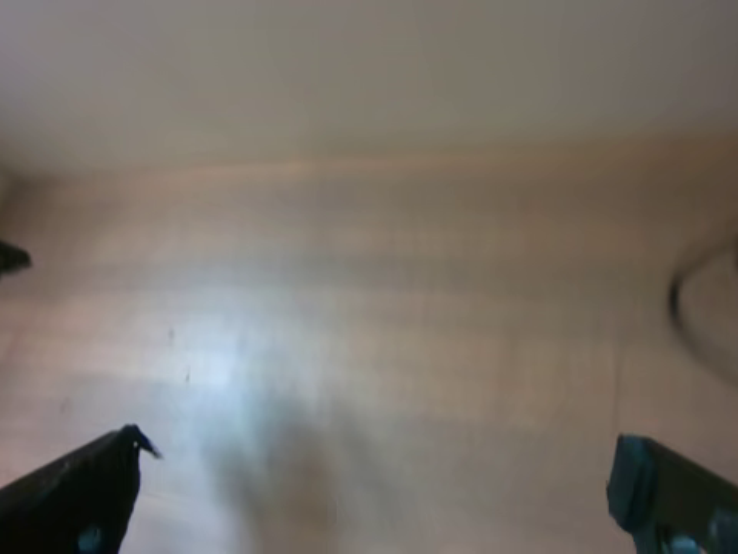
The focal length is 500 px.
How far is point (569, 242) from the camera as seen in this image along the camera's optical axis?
583 mm

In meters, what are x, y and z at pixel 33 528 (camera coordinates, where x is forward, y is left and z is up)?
(0.068, 0.045, -0.034)

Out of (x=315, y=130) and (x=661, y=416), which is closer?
(x=661, y=416)

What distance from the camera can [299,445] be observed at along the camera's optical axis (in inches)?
21.80

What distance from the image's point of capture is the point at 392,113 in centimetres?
69.0

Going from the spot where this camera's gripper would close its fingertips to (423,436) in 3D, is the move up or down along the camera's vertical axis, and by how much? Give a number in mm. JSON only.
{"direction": "down", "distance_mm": 131}

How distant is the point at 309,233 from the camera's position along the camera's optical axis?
0.714m

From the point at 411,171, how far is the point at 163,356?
42.7cm

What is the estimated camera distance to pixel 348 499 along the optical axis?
0.508 metres

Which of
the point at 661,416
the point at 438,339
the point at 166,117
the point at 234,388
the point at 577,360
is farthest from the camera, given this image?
the point at 166,117

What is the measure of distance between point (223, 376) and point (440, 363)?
0.902 ft

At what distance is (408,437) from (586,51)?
1.548 ft

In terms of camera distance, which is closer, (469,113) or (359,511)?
(359,511)

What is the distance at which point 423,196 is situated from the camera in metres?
0.686

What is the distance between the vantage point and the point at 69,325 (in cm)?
76.3

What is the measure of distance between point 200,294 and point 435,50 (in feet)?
1.488

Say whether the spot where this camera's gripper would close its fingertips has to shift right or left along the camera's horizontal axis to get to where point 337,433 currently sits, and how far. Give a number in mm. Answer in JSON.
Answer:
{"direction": "left", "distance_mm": 36}

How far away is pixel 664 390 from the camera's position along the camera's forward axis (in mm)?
470

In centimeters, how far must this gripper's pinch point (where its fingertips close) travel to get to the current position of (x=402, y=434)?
45.1

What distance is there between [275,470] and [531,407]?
0.281m

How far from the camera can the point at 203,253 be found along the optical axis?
0.758 meters

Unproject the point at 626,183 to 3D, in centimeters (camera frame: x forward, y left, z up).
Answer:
(60.0, -31.6, 11.4)

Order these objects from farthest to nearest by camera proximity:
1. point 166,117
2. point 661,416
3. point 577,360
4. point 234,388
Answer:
point 166,117 → point 234,388 → point 577,360 → point 661,416

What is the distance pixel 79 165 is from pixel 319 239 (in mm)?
564

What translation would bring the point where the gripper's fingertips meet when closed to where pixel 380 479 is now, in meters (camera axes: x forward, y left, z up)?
(0.414, -0.010, -0.172)

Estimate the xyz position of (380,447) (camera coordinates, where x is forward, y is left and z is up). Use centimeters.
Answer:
(52.6, -1.3, -17.9)

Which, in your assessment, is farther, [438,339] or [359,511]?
[438,339]
